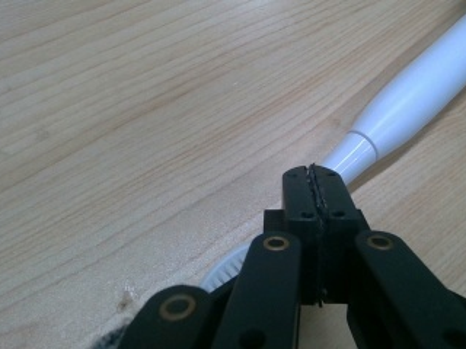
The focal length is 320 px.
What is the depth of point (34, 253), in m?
0.115
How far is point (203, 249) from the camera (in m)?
0.120
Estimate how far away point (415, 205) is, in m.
0.132
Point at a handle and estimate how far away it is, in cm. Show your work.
Position in the image: (431, 80)
Opposite edges: (414, 61), (452, 99)
Span in the image = √((452 − 414)² + (99 − 61)²) = 54 px
Physical span ≈ 2.4 cm
Distance = focal length × physical span ÷ span in the image = 320 × 2.4 ÷ 54 = 14.2 cm
